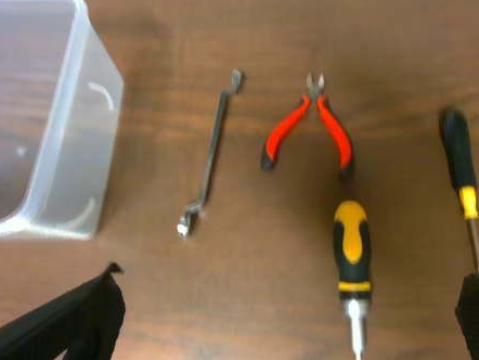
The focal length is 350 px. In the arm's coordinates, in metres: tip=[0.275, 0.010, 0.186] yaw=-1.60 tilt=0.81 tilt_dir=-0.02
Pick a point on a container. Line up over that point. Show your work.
Container: at (34, 84)
Spot straight below the gripper: (289, 311)
Gap right in the image ≈ -0.256 m
Gap up in the image ≈ 0.209 m
Image right, in the arm's axes = (cos(yaw), sin(yaw)) = (cos(-1.60), sin(-1.60)) = (-0.029, -1.000)
Image up, in the arm's axes = (-sin(yaw), cos(yaw)) = (1.000, -0.029)
Move = gap right × image right + gap up × image up = -0.256 × (-0.029, -1.000) + 0.209 × (1.000, -0.029) = (0.216, 0.250) m
Target = tip + move = (0.275, 0.010) + (0.216, 0.250) = (0.491, 0.260) m
Distance to move = √(0.216² + 0.250²) = 0.330 m
Lined up before the move (within 0.02 m)? 0.330 ≥ 0.02, so no
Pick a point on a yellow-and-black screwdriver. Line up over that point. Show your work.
Yellow-and-black screwdriver: at (351, 233)
Spot straight below the gripper: (289, 311)
Gap right in the image ≈ 0.047 m
Gap up in the image ≈ 0.055 m
Image right, in the arm's axes = (cos(yaw), sin(yaw)) = (cos(-1.60), sin(-1.60)) = (-0.029, -1.000)
Image up, in the arm's axes = (-sin(yaw), cos(yaw)) = (1.000, -0.029)
Move = gap right × image right + gap up × image up = 0.047 × (-0.029, -1.000) + 0.055 × (1.000, -0.029) = (0.054, -0.049) m
Target = tip + move = (0.275, 0.010) + (0.054, -0.049) = (0.329, -0.039) m
Distance to move = √(0.054² + (-0.049)²) = 0.073 m
Lined up before the move (within 0.02 m)? 0.073 ≥ 0.02, so no
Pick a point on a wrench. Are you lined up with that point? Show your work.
Wrench: at (193, 208)
Spot straight below the gripper: (289, 311)
Gap right in the image ≈ -0.082 m
Gap up in the image ≈ 0.081 m
Image right, in the arm's axes = (cos(yaw), sin(yaw)) = (cos(-1.60), sin(-1.60)) = (-0.029, -1.000)
Image up, in the arm's axes = (-sin(yaw), cos(yaw)) = (1.000, -0.029)
Move = gap right × image right + gap up × image up = -0.082 × (-0.029, -1.000) + 0.081 × (1.000, -0.029) = (0.083, 0.080) m
Target = tip + move = (0.275, 0.010) + (0.083, 0.080) = (0.358, 0.090) m
Distance to move = √(0.083² + 0.080²) = 0.115 m
Lined up (within 0.02 m)? 0.115 ≥ 0.02, so no
